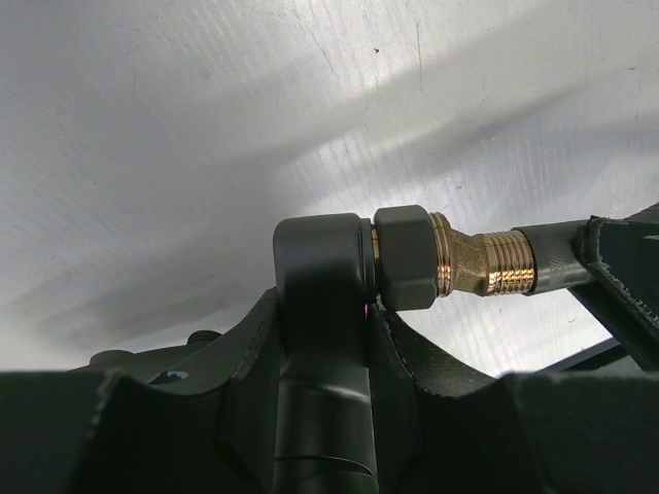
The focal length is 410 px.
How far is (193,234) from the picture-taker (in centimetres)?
17.3

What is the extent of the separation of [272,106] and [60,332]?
147 mm

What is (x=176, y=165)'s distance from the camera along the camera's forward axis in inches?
6.01

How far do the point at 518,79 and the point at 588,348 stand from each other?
0.817 ft

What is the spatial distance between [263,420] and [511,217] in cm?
16.8

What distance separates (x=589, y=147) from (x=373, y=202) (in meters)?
0.110

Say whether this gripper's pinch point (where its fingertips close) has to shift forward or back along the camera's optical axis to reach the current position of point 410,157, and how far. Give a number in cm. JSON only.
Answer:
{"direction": "forward", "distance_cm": 2.5}

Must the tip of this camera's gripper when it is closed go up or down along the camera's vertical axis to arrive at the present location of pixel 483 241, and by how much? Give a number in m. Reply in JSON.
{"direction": "up", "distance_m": 0.021}

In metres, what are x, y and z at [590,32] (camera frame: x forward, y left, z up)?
(0.157, -0.102, 0.087)

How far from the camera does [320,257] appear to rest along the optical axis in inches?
4.64

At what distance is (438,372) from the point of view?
0.078 meters

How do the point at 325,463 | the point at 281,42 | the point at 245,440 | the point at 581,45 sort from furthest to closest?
the point at 581,45 > the point at 281,42 > the point at 325,463 > the point at 245,440

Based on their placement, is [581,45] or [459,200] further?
[459,200]

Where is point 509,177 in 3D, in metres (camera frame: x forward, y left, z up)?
(0.194, -0.086, 0.037)

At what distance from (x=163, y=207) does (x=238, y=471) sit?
11.7 centimetres

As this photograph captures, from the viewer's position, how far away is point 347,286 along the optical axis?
0.118 meters

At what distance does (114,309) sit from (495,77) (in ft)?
0.640

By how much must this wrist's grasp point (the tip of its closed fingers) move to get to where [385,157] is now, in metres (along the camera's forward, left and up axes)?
(0.022, -0.025, 0.058)

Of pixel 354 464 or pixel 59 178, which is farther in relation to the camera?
pixel 59 178

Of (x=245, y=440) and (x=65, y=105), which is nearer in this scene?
(x=245, y=440)

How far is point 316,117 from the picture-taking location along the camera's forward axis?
0.154 metres

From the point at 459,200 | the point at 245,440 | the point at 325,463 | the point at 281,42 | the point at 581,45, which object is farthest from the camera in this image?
the point at 459,200

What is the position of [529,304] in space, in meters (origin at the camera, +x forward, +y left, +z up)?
(0.263, -0.130, -0.033)

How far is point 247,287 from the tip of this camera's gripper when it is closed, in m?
0.063

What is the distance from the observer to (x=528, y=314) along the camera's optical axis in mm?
271

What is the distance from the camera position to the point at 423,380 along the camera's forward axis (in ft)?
0.237

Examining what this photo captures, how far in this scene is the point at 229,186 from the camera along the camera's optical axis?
0.163 meters
